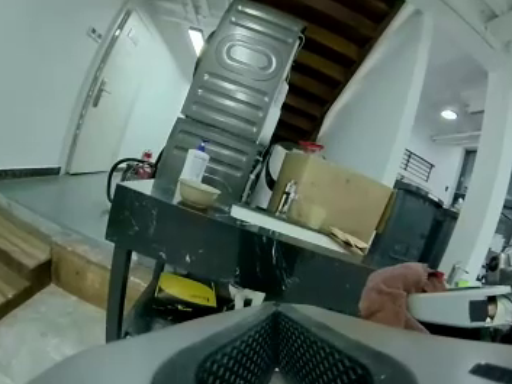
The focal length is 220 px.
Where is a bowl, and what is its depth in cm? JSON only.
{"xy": [195, 194], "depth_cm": 53.1}
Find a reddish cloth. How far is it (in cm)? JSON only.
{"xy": [382, 305], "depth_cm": 19.1}
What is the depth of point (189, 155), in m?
0.863
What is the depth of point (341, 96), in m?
2.502
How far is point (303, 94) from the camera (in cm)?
250.1
